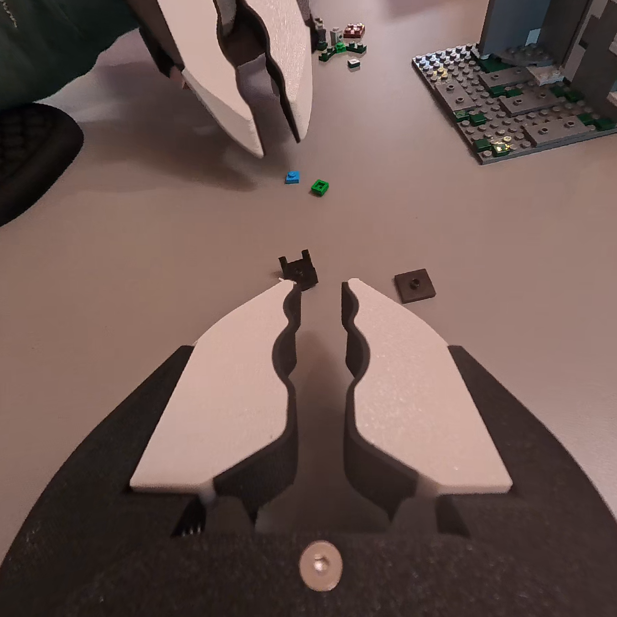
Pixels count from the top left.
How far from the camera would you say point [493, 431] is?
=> 7 centimetres
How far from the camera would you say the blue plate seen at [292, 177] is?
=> 23 centimetres
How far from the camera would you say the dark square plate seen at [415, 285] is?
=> 18 centimetres
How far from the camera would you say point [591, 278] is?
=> 17 centimetres
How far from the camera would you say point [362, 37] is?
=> 32 centimetres
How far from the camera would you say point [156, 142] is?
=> 28 centimetres
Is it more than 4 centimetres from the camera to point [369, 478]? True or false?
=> true
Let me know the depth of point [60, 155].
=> 27 centimetres
